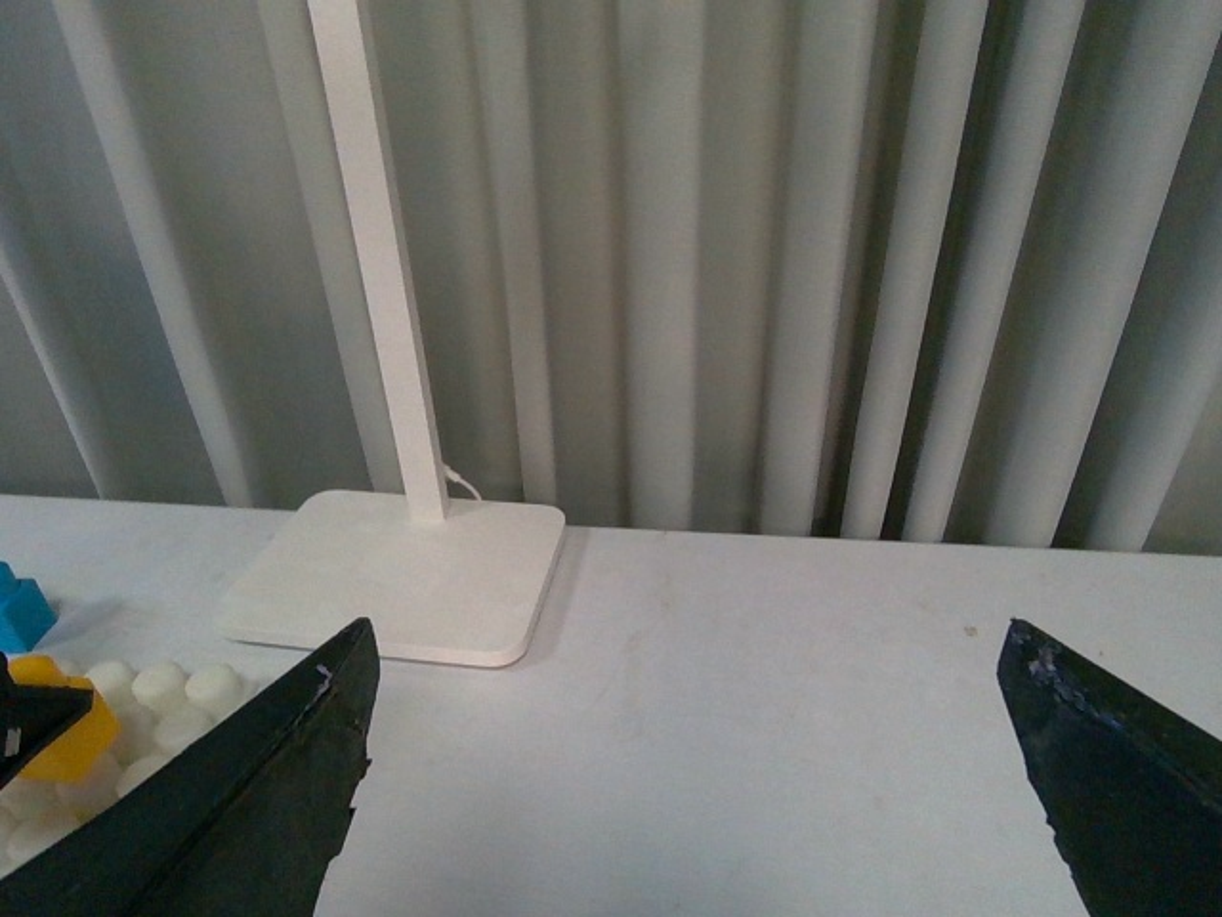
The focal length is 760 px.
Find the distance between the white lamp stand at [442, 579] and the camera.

I'd say 49.1 centimeters.

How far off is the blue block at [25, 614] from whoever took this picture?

Around 45.3 centimeters.

